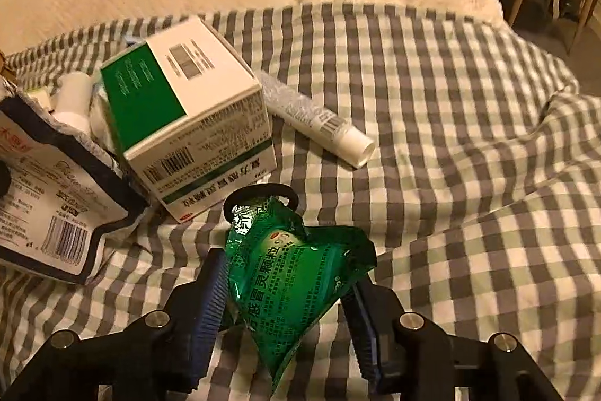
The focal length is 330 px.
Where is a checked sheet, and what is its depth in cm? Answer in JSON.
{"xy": [470, 189], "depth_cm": 14.9}
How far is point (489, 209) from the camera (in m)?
0.142
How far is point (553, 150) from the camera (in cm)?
14.7
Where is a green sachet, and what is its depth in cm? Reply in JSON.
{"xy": [290, 268], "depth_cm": 10.1}
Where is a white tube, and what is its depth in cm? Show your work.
Location: (317, 120)
Edge pixels: (301, 133), (319, 105)
Apparent size = √((319 - 301)² + (133 - 105)²) = 33 px
Real size ≈ 1.9 cm
Depth = focal length · real size / apparent size = 330 · 1.9 / 33 = 19.0 cm
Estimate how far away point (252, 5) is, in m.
0.266
